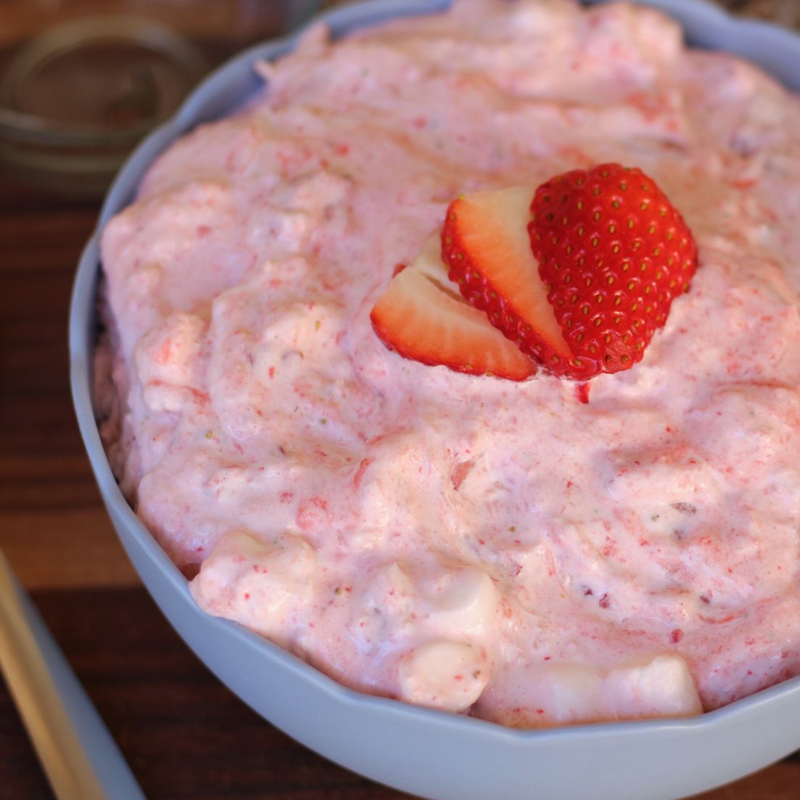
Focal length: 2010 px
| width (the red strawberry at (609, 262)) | 2.6cm |
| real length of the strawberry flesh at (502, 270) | 3.3cm |
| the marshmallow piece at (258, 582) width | 2.0cm |
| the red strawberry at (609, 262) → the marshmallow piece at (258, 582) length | 7.9cm |
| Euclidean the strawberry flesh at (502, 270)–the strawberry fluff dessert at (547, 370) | 1.9cm |
